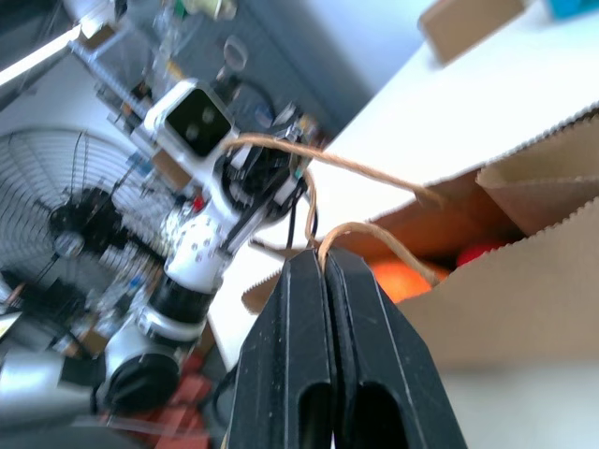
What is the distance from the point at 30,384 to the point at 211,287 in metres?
0.17

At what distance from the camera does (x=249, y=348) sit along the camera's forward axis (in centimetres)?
6.4

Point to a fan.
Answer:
[65, 215]

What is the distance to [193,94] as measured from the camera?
0.835 feet

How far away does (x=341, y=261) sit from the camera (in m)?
0.08

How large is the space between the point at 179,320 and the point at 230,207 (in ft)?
0.41

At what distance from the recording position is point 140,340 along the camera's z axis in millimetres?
321

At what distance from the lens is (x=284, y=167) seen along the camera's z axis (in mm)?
246

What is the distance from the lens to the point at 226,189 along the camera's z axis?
0.888 ft

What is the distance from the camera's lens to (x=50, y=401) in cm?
30.3

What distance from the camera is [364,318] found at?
65 mm

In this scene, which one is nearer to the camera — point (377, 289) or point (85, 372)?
point (377, 289)

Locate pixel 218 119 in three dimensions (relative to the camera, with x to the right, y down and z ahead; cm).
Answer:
(-5.3, -7.2, 26.1)

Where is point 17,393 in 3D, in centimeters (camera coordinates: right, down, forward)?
(-22.4, 13.9, 29.6)

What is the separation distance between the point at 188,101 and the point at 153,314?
0.620 feet

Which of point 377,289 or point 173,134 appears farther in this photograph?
point 173,134

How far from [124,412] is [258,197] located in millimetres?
222
